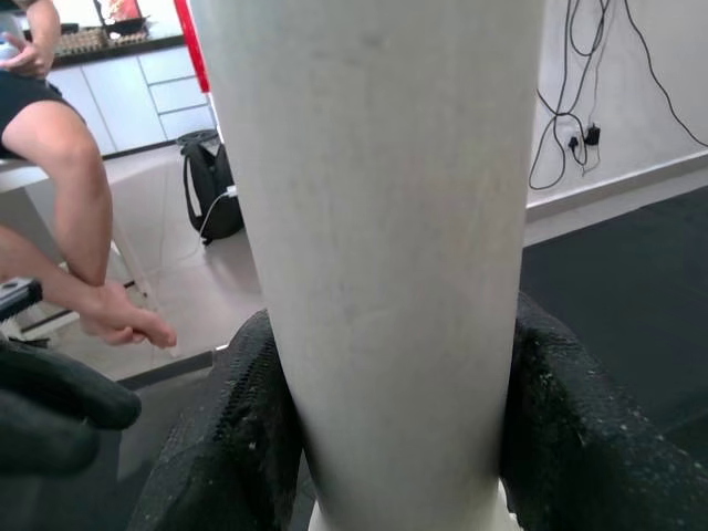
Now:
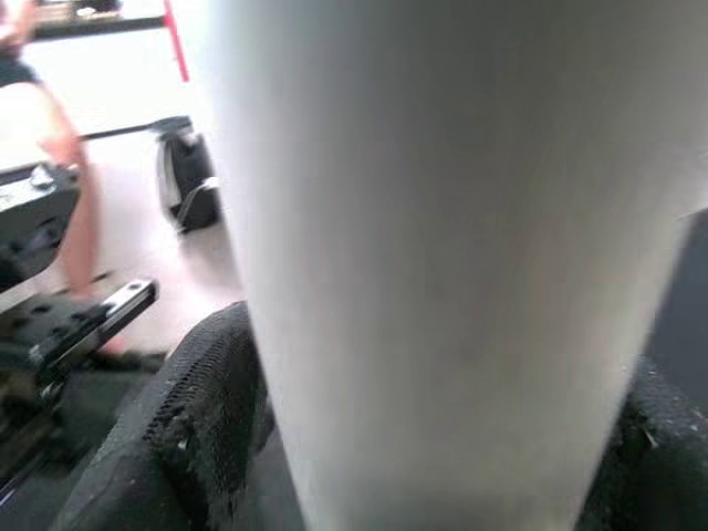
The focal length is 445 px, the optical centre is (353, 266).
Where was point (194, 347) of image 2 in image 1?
on the gripper
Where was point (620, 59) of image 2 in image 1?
out of view
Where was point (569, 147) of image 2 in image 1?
out of view
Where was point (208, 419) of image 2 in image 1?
on the gripper
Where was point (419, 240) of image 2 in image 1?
out of view
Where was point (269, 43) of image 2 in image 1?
out of view
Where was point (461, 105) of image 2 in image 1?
out of view
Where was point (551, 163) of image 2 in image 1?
out of view
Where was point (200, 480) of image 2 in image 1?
on the gripper
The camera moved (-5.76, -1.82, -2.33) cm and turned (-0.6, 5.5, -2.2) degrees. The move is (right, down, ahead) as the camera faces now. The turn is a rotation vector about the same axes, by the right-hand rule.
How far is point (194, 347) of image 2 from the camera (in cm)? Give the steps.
In image 1: it moves with the camera, so can't triangulate
Depth ≈ 7.1 cm
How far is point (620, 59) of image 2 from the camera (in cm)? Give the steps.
In image 1: out of view, so can't triangulate
Depth ≈ 3.8 cm
